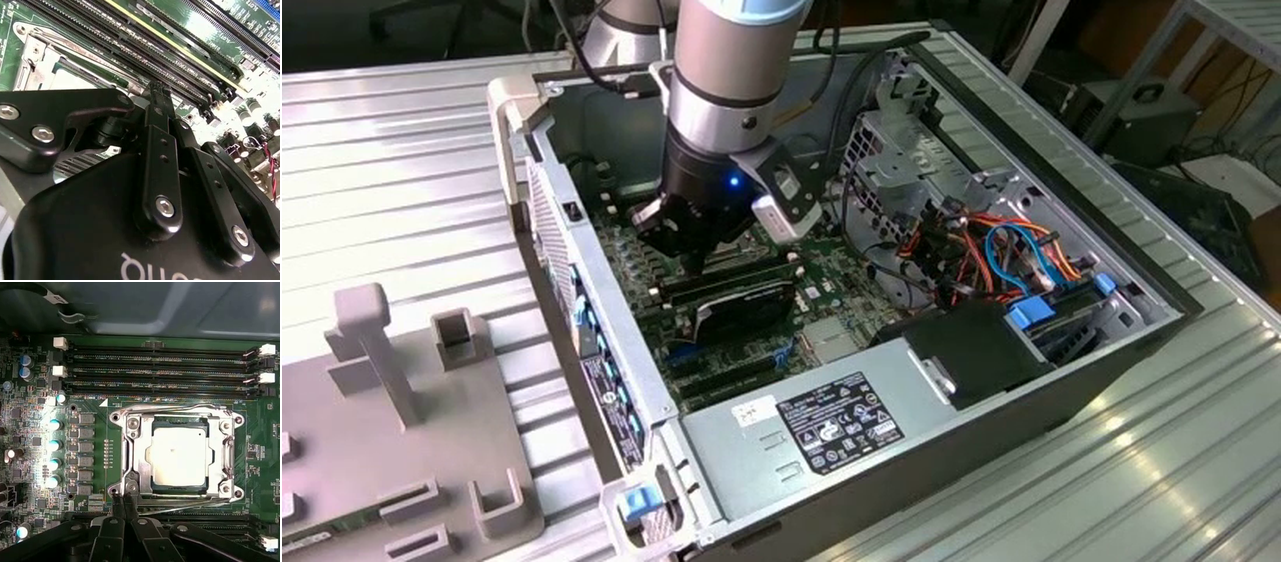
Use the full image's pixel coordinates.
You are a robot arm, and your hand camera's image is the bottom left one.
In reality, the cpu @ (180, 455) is 1.7 inches wide.
